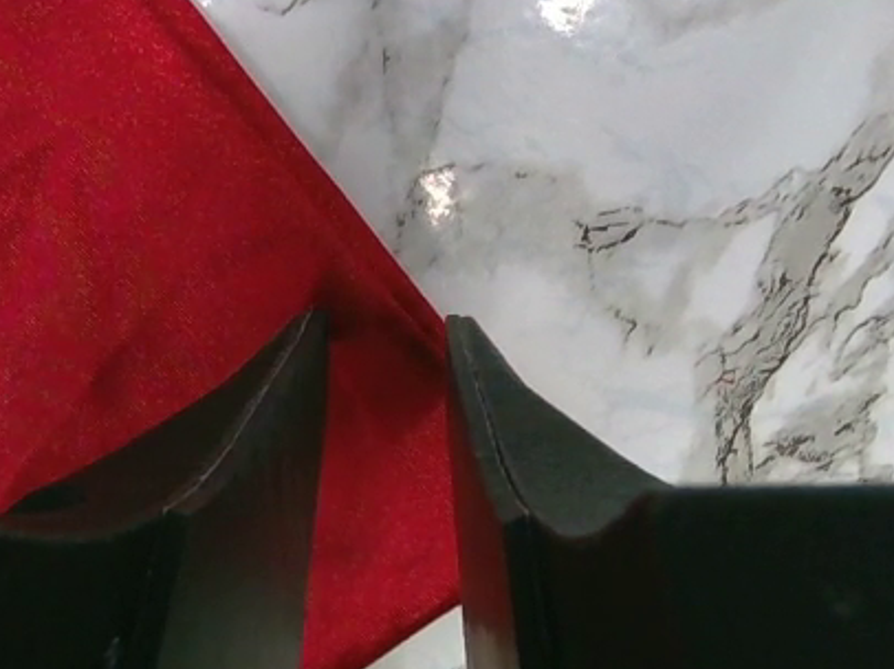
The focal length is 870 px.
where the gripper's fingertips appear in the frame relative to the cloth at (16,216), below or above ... Below.
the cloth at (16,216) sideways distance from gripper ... Left 0.062 meters.
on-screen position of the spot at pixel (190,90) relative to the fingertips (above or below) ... Above.
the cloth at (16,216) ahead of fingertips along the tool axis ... 0.015 meters.
